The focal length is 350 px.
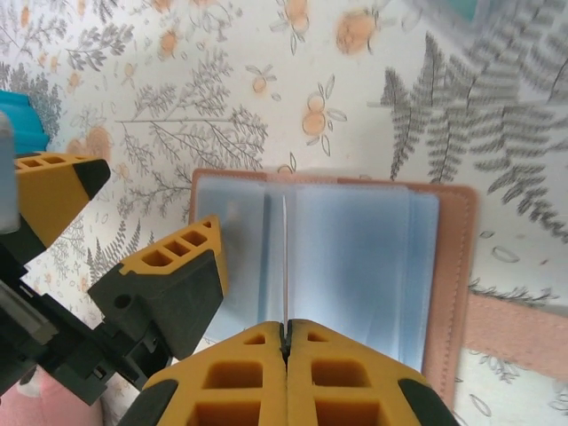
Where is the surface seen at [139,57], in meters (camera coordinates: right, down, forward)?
(-0.107, -0.114, 0.256)

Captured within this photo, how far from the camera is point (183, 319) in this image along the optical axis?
15.1cm

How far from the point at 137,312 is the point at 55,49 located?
0.328 m

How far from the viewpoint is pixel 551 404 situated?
0.398 ft

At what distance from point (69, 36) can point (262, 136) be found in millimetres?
253

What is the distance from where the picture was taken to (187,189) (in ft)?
0.753

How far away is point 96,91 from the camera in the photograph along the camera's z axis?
294 millimetres

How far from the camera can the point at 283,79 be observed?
0.182 m

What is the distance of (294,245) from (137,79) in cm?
18.2

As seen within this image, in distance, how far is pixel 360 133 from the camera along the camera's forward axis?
0.521 ft

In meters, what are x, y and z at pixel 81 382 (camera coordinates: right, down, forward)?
(-0.085, 0.070, 0.144)

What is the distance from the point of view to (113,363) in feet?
0.498

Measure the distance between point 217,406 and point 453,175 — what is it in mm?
120

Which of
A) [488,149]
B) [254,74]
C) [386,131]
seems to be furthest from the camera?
[254,74]

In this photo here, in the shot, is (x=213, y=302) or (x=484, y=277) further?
(x=213, y=302)

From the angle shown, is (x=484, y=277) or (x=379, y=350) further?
(x=379, y=350)

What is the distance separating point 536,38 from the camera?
120mm
